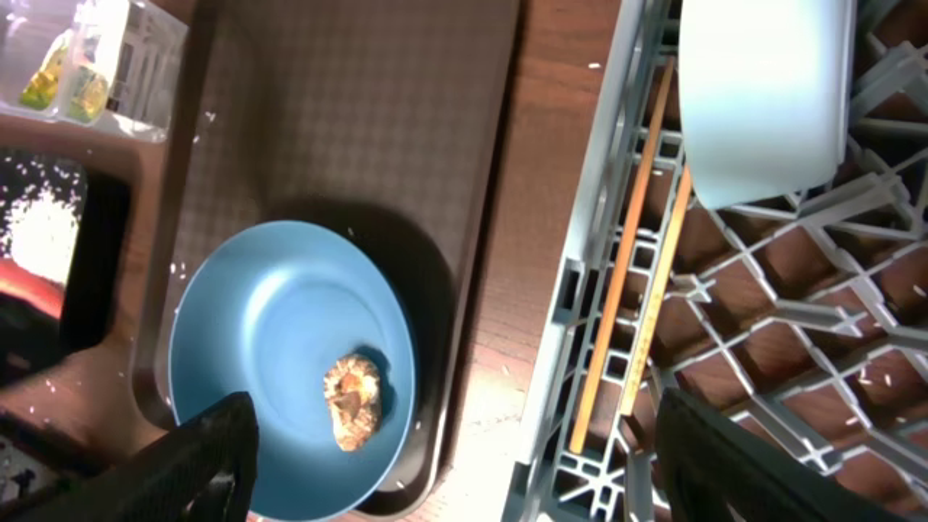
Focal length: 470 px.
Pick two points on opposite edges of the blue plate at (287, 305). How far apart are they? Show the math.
True size ≈ 19.4 cm
Edge pixels: (207, 261), (385, 473)
Size in the image = √((385 - 207)² + (473 - 261)²) = 277 px
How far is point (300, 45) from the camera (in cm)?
38.6
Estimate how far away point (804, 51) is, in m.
0.16
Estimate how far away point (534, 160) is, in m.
0.32
